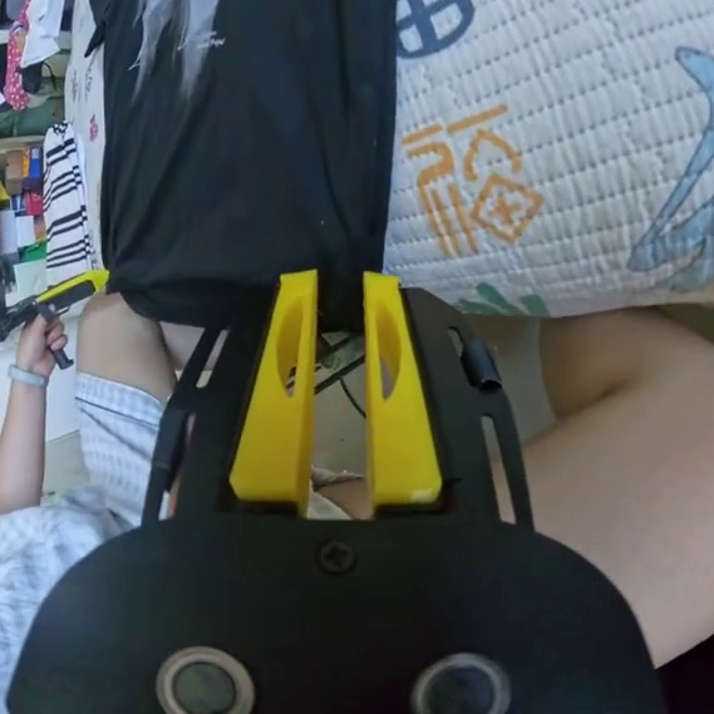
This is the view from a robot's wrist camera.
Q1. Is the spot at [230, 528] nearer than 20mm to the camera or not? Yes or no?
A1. No

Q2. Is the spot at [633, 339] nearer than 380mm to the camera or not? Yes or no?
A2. Yes

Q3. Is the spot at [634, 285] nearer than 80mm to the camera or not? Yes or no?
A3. No

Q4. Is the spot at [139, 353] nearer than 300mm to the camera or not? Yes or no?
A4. No

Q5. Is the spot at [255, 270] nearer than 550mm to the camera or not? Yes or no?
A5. Yes

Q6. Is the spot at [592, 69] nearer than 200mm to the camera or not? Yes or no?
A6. Yes

